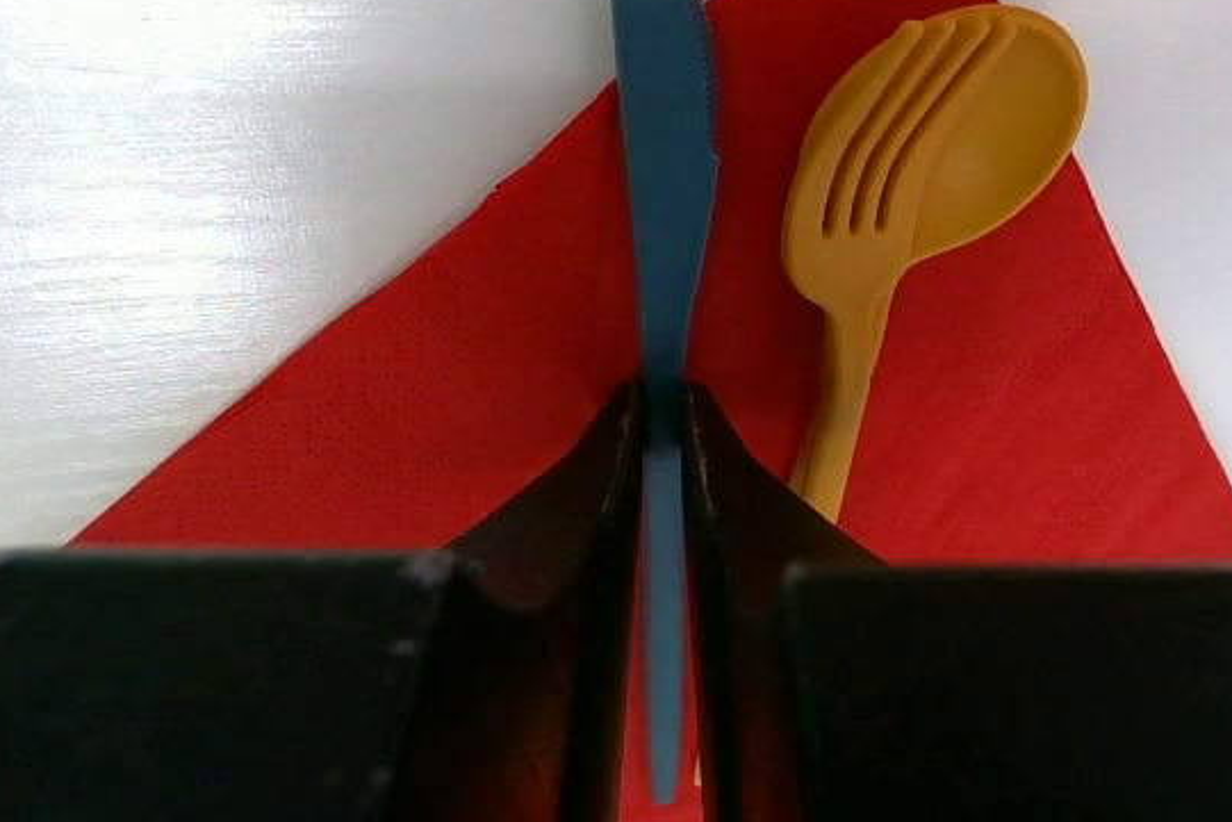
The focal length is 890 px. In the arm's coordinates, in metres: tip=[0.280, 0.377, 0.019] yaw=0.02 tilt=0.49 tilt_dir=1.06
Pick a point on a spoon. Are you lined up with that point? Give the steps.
Spoon: pixel (955, 117)
Spot straight below the gripper: (651, 389)
Offset right in the image ≈ 0.041 m
Offset up in the image ≈ 0.048 m
Image right, in the arm's axes = (cos(yaw), sin(yaw)) = (cos(0.02), sin(0.02)) = (1.000, 0.020)
Image up, in the arm's axes = (-sin(yaw), cos(yaw)) = (-0.020, 1.000)
Move = offset right × image right + offset up × image up = 0.041 × (1.000, 0.020) + 0.048 × (-0.020, 1.000) = (0.040, 0.049) m
Goal = tip + move = (0.280, 0.377) + (0.040, 0.049) = (0.320, 0.426) m
Distance to move = √(0.040² + 0.049²) = 0.063 m
Lined up (within 0.02 m)? 0.063 ≥ 0.02, so no
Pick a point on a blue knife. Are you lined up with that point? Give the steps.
Blue knife: pixel (661, 30)
Spot straight below the gripper: (651, 389)
Offset right in the image ≈ -0.001 m
Offset up in the image ≈ 0.061 m
Image right, in the arm's axes = (cos(yaw), sin(yaw)) = (cos(0.02), sin(0.02)) = (1.000, 0.020)
Image up, in the arm's axes = (-sin(yaw), cos(yaw)) = (-0.020, 1.000)
Move = offset right × image right + offset up × image up = -0.001 × (1.000, 0.020) + 0.061 × (-0.020, 1.000) = (-0.002, 0.061) m
Goal = tip + move = (0.280, 0.377) + (-0.002, 0.061) = (0.278, 0.438) m
Distance to move = √((-0.002)² + 0.061²) = 0.061 m
Lined up (within 0.02 m)? 0.061 ≥ 0.02, so no
